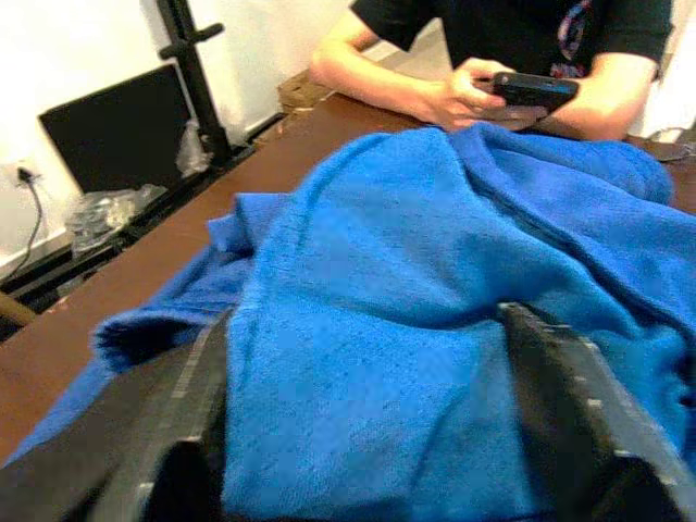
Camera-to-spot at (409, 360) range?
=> 9 cm
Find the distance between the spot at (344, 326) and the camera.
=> 9 cm
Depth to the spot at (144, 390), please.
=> 7 cm
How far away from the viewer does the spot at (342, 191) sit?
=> 10 cm
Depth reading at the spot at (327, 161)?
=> 11 cm
